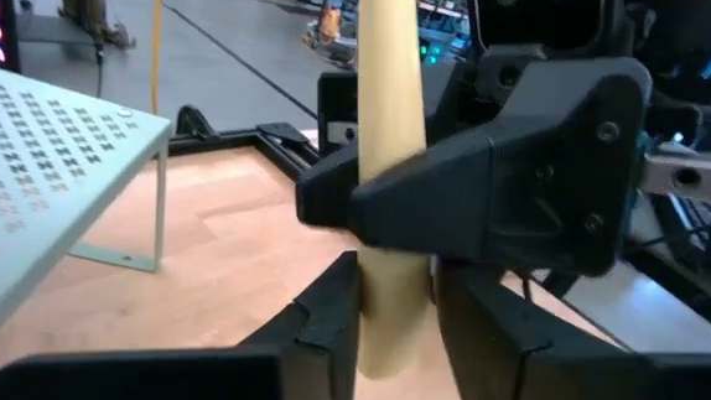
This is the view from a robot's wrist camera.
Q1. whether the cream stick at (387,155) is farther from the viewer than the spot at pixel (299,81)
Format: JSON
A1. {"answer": false}

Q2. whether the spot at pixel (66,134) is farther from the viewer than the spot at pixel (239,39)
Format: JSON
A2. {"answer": false}

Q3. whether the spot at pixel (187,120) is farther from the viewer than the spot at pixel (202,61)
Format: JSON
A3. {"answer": false}

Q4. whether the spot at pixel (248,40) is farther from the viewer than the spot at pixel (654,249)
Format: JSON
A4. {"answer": true}

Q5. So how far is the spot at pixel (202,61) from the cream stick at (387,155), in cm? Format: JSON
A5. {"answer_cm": 358}

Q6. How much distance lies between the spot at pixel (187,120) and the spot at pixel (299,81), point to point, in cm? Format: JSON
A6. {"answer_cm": 319}

